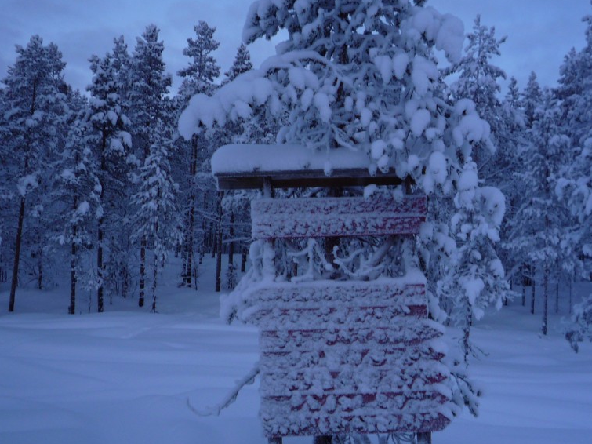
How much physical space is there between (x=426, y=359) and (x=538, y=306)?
118ft

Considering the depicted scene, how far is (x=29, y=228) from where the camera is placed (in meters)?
31.8

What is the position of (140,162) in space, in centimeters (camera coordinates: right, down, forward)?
(-963, -366, 2911)

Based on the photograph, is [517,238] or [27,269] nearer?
[517,238]

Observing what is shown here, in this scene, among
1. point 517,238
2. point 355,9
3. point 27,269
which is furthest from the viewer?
point 27,269

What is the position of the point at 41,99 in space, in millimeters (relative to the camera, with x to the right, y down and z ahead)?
(-15097, -7263, 28524)

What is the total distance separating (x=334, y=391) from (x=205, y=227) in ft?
125

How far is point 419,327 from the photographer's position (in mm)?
4512

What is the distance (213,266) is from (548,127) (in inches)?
1210

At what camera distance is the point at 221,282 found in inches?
1383

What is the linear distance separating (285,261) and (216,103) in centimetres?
183

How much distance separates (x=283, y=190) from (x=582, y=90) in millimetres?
31659

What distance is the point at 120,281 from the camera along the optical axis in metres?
36.1

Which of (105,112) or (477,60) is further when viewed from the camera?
(105,112)

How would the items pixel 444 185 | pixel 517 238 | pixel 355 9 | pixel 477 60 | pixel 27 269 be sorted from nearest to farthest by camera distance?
pixel 444 185
pixel 355 9
pixel 477 60
pixel 517 238
pixel 27 269

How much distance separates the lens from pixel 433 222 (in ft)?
16.7

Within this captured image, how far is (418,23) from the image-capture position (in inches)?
178

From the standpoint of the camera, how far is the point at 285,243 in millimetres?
5138

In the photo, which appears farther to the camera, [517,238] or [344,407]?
[517,238]

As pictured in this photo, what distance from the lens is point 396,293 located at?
4512 mm

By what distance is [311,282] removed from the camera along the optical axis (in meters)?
4.66

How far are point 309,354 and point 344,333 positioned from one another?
0.43 m

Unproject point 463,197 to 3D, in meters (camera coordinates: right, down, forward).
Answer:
(1.70, -0.25, 4.36)
